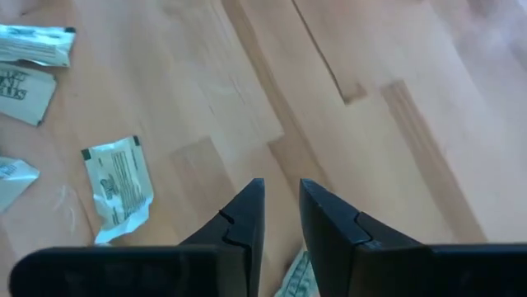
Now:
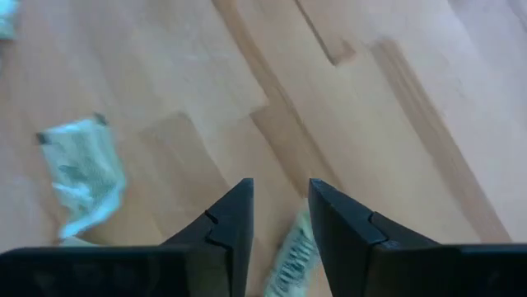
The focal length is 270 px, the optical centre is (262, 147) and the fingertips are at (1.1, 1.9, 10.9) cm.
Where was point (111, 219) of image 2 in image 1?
[140, 230]
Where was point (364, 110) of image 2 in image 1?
[371, 146]
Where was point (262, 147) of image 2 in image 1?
[276, 173]
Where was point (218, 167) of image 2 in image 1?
[235, 189]
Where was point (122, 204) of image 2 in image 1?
[149, 217]
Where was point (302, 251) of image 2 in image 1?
[306, 274]
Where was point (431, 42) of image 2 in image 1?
[438, 86]
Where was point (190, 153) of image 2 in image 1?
[212, 174]
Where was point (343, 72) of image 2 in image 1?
[354, 110]
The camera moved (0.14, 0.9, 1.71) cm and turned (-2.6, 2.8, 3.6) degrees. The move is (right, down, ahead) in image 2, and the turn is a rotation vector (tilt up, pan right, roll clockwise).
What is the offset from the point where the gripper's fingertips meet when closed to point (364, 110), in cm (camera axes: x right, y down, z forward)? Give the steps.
In image 1: (371, 146)
Lens distortion: small
Without the rotation = (371, 146) rotated by (2.6, -2.8, -3.6) degrees = (355, 128)
Parallax in y = 128 - 110 = 18 px
Pixels from centre = 128 - 147 = -19 px
Depth = (focal length * move down - pixels from centre * move ahead) / parallax = (270 * 0.9 - (-19) * 1.71) / 18 = (243 - (-32.49)) / 18 = 275.49 / 18 = 15.3 cm
Right of the camera = (x - centre x) * depth / focal length = (364 - 262) * 15.3 / 270 = 5.8 cm
Down from the camera = (y - centre y) * depth / focal length = (110 - 147) * 15.3 / 270 = -2.1 cm
Offset = (right, down, depth) - fingertips = (5.8, -2.1, 15.3) - (1.1, 1.9, 10.9) = (4.7, -4.0, 4.4) cm
Would closing now pinch that exact spot? no
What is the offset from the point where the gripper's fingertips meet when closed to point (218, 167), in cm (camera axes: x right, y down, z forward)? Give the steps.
In image 1: (235, 189)
Lens distortion: small
Without the rotation = (235, 189) rotated by (2.6, -2.8, -3.6) degrees = (224, 179)
Parallax in y = 179 - 167 = 12 px
Pixels from centre = 179 - 147 = 32 px
Depth = (focal length * move down - pixels from centre * move ahead) / parallax = (270 * 0.9 - 32 * 1.71) / 12 = (243 - 54.72) / 12 = 188.28 / 12 = 15.7 cm
Right of the camera = (x - centre x) * depth / focal length = (218 - 262) * 15.7 / 270 = -2.6 cm
Down from the camera = (y - centre y) * depth / focal length = (167 - 147) * 15.7 / 270 = 1.2 cm
Offset = (right, down, depth) - fingertips = (-2.6, 1.2, 15.7) - (1.1, 1.9, 10.9) = (-3.7, -0.7, 4.8) cm
Would closing now pinch that exact spot? no
